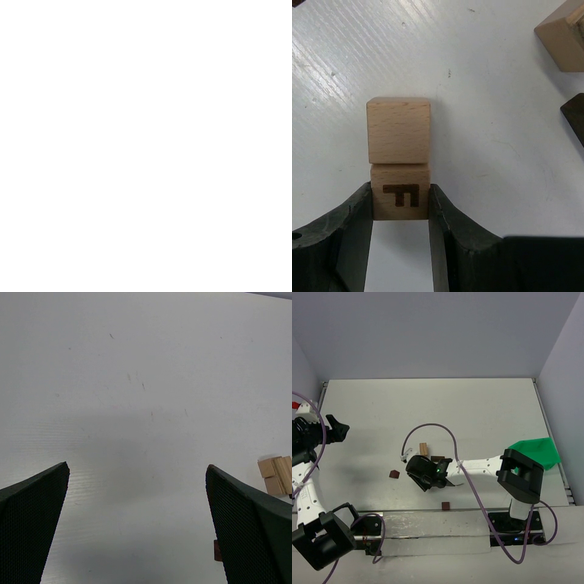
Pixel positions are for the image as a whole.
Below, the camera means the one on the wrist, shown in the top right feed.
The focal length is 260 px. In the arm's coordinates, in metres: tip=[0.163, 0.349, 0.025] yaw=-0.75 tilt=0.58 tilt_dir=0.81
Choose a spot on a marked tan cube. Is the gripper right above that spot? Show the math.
Marked tan cube: pixel (392, 174)
Spot straight below the gripper: (401, 190)
Gap right in the picture ≈ -0.004 m
Gap up in the picture ≈ 0.016 m
Picture right, in the arm's axes = (cos(yaw), sin(yaw)) = (cos(-0.75), sin(-0.75)) = (0.732, -0.682)
Picture up, in the arm's axes = (-sin(yaw), cos(yaw)) = (0.682, 0.732)
Move = gap right · picture right + gap up · picture up = -0.004 · (0.732, -0.682) + 0.016 · (0.682, 0.732) = (0.008, 0.014) m
Goal = tip + move = (0.163, 0.349) + (0.008, 0.014) = (0.171, 0.363) m
Length of the move = √(0.008² + 0.014²) = 0.016 m
Lined up (within 0.02 m)? 0.016 < 0.02, so yes
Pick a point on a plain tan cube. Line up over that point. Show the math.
Plain tan cube: pixel (398, 129)
Spot straight below the gripper: (401, 190)
Gap right in the picture ≈ 0.000 m
Gap up in the picture ≈ 0.038 m
Picture right, in the arm's axes = (cos(yaw), sin(yaw)) = (cos(-0.75), sin(-0.75)) = (0.732, -0.682)
Picture up, in the arm's axes = (-sin(yaw), cos(yaw)) = (0.682, 0.732)
Move = gap right · picture right + gap up · picture up = 0.000 · (0.732, -0.682) + 0.038 · (0.682, 0.732) = (0.026, 0.028) m
Goal = tip + move = (0.163, 0.349) + (0.026, 0.028) = (0.189, 0.377) m
Length of the move = √(0.026² + 0.028²) = 0.038 m
Lined up to begin with (within 0.02 m)? 0.038 ≥ 0.02, so no
